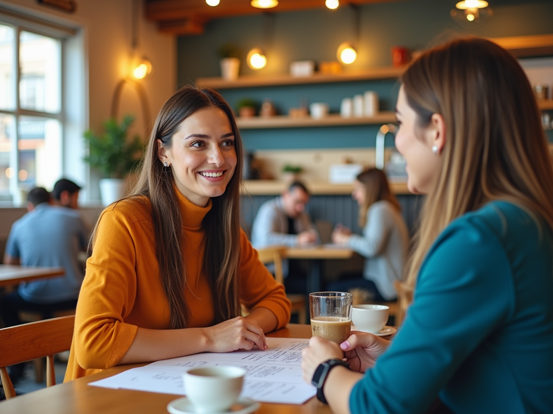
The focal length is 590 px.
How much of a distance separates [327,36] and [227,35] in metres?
1.21

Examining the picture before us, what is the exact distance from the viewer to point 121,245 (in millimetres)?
1441

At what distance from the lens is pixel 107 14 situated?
237 inches

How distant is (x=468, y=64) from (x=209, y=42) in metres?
6.38

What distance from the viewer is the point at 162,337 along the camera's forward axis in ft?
4.37

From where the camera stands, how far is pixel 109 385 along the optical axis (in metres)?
1.10

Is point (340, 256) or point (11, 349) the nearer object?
point (11, 349)

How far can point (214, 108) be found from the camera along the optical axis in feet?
5.61

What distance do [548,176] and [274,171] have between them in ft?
19.1

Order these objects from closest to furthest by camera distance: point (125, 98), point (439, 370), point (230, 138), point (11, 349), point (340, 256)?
point (439, 370) → point (11, 349) → point (230, 138) → point (340, 256) → point (125, 98)

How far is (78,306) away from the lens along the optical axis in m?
1.34

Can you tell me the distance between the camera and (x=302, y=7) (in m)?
6.30

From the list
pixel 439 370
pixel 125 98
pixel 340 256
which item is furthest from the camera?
pixel 125 98

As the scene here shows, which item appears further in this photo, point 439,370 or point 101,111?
point 101,111

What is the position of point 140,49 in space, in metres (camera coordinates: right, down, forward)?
(-1.50, -1.73, 6.51)

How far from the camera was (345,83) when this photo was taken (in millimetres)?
6422

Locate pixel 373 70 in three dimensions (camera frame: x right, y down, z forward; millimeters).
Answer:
(996, -1401, 6090)

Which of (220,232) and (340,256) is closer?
(220,232)

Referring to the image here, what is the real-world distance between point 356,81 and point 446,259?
574 centimetres

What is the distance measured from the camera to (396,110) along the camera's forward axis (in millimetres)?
1092

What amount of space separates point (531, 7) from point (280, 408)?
5990 millimetres

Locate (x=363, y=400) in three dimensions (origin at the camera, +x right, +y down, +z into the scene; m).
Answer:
(0.13, 0.29, 0.88)

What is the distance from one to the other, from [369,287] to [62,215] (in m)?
2.20
